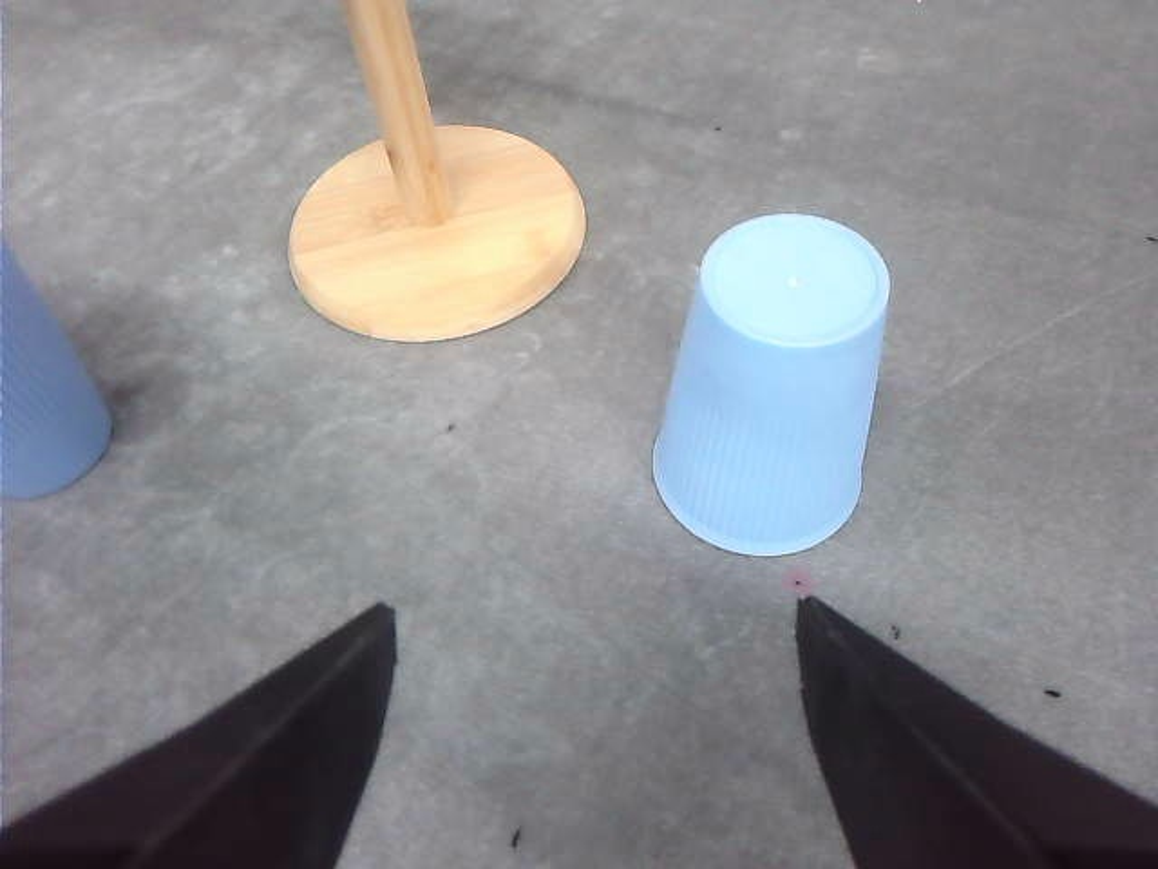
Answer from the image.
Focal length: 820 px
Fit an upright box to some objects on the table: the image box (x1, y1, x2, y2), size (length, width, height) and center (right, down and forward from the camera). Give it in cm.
light blue cup: [653, 214, 890, 556], [6.7, 6.7, 10.7], [6.8, -0.8, 28.4] cm

